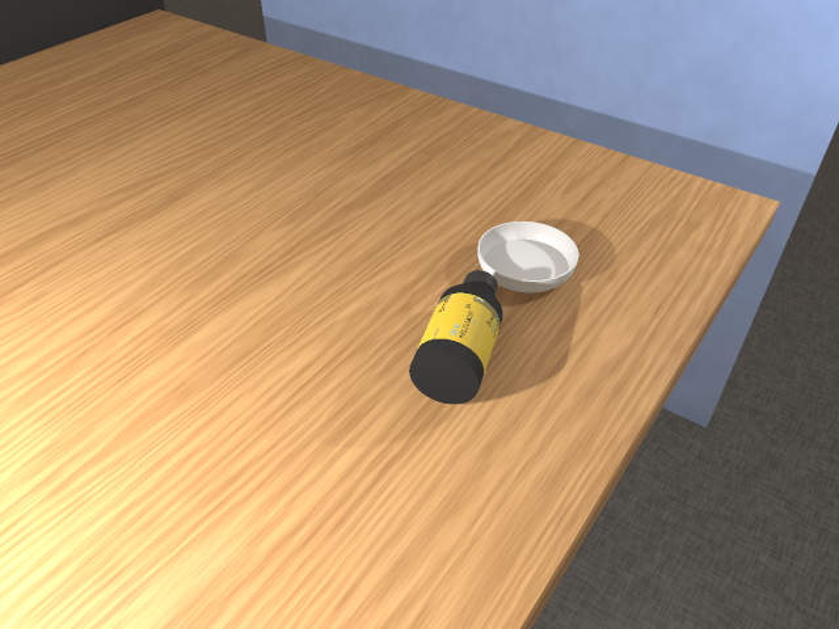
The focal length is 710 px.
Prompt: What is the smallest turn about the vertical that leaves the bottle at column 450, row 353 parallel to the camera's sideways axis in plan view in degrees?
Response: 72

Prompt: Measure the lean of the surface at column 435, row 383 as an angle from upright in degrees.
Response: 0

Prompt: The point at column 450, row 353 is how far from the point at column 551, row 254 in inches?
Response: 8.5

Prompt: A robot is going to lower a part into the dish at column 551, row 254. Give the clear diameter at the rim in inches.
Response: 3.5

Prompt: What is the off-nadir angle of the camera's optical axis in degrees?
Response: 48

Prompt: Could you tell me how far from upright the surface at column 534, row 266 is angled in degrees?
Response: 90

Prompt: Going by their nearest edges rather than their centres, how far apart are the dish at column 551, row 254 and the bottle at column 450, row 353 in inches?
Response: 0.9

